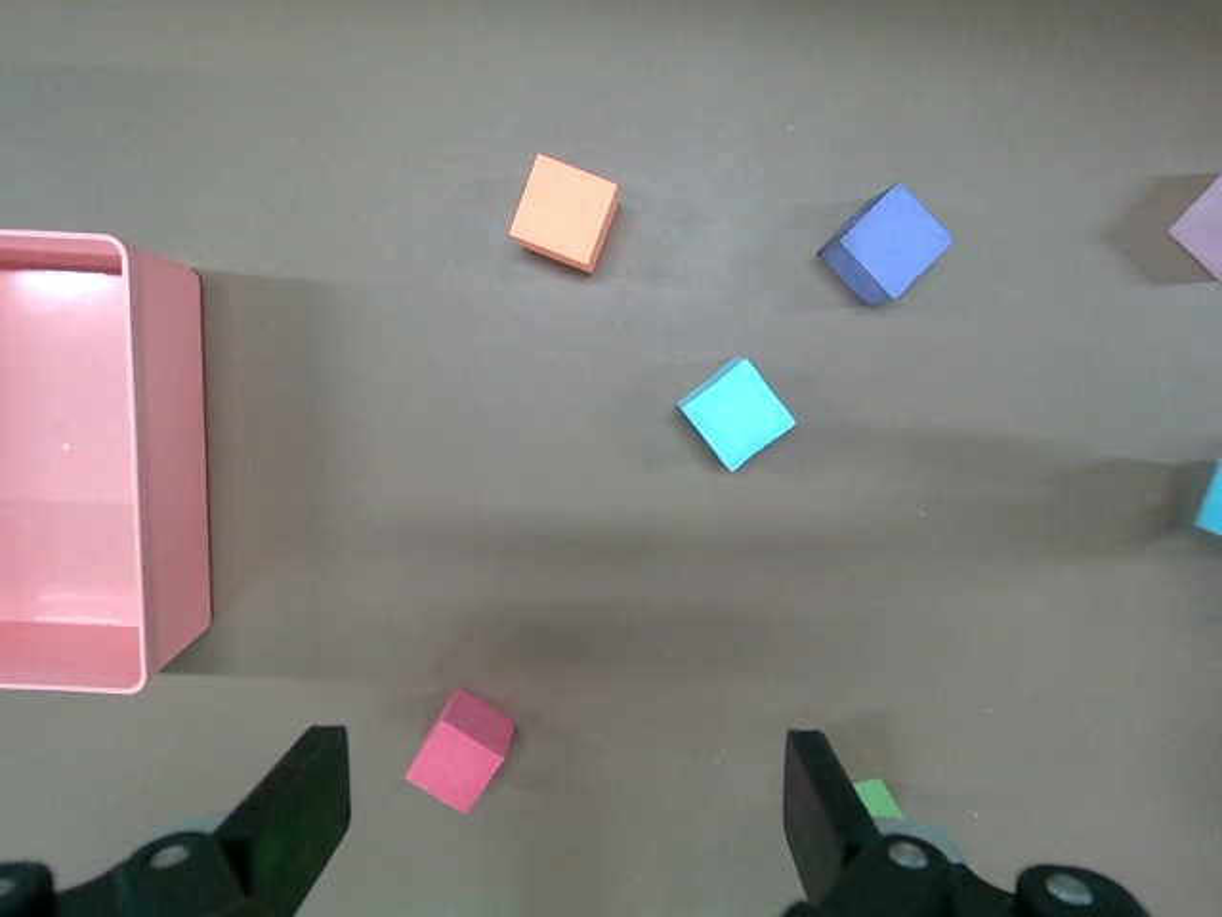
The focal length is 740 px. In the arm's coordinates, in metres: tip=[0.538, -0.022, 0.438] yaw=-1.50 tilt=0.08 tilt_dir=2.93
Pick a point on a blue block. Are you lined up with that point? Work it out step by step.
Blue block: pixel (736, 411)
Going straight down, the gripper lands at: (617, 452)
Error right in the image ≈ 0.088 m
Error up in the image ≈ 0.038 m
Image right, in the arm's axes = (cos(yaw), sin(yaw)) = (cos(-1.50), sin(-1.50)) = (0.071, -0.997)
Image up, in the arm's axes = (-sin(yaw), cos(yaw)) = (0.997, 0.071)
Move = error right × image right + error up × image up = 0.088 × (0.071, -0.997) + 0.038 × (0.997, 0.071) = (0.044, -0.085) m
Target = tip + move = (0.538, -0.022) + (0.044, -0.085) = (0.582, -0.107) m
Length of the move = √(0.044² + (-0.085)²) = 0.096 m
Lined up (within 0.02 m)? 0.096 ≥ 0.02, so no
